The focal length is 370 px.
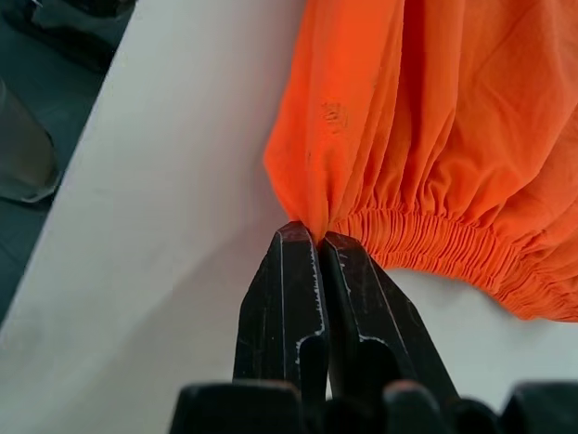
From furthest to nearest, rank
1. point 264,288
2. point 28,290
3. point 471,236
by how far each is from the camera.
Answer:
point 471,236
point 28,290
point 264,288

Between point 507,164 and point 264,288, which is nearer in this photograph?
point 264,288

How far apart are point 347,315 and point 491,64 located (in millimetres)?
121

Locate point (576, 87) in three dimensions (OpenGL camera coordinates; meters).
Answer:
(0.110, 0.049, -0.139)

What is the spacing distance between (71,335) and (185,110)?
75mm

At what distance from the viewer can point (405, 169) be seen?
118 millimetres

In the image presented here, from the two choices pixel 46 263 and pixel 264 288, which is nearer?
pixel 264 288

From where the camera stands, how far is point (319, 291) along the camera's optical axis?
6.5 centimetres

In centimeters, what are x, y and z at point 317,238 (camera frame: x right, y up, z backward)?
(0.7, -0.5, -8.9)

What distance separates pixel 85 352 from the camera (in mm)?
106

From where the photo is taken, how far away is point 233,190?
0.120m

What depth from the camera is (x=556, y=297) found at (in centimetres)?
16.8

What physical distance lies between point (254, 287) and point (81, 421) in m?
0.082

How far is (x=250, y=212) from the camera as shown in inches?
4.84

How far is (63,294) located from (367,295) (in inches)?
3.38

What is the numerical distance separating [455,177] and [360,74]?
56 millimetres

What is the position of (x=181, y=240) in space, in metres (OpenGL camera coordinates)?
(-0.034, -0.007, -0.114)

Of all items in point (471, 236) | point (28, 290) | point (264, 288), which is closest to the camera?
point (264, 288)

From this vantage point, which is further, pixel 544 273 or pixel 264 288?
pixel 544 273

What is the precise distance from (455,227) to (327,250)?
72 mm

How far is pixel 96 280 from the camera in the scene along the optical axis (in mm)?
105

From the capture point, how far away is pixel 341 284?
0.067 m

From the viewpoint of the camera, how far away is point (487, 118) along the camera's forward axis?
13.4cm
